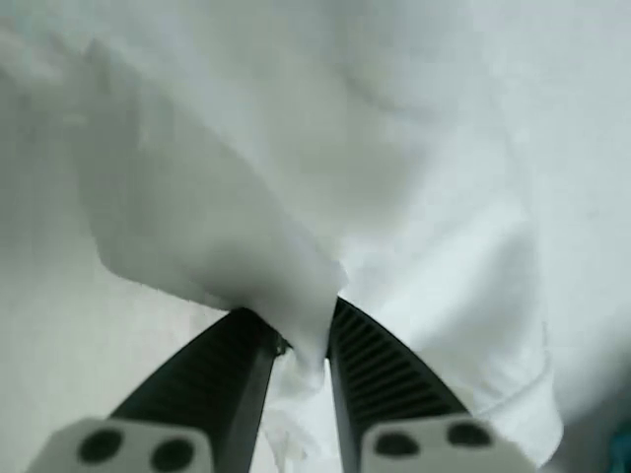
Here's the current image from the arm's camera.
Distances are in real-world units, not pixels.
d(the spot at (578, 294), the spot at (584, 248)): 0.7 inches
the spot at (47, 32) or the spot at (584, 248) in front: the spot at (47, 32)
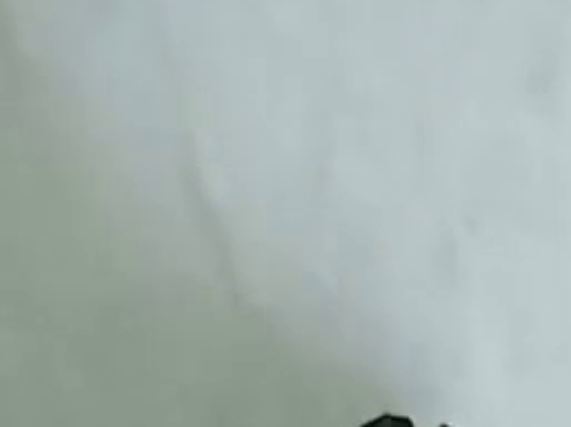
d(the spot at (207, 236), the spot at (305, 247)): 0.5 inches
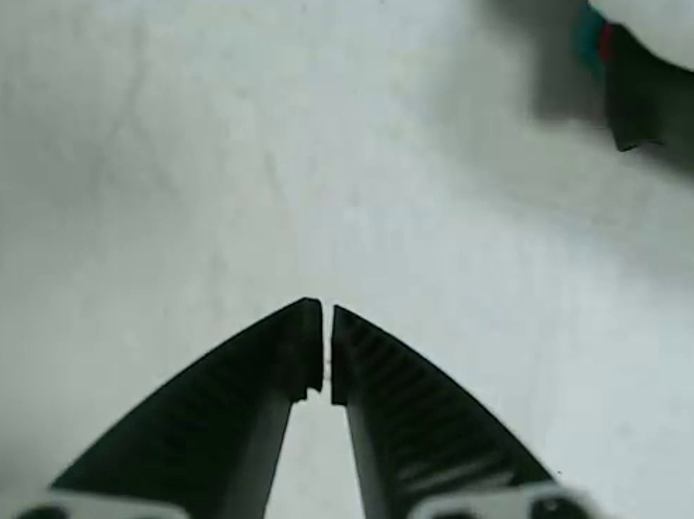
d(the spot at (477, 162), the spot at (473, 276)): 1.8 inches
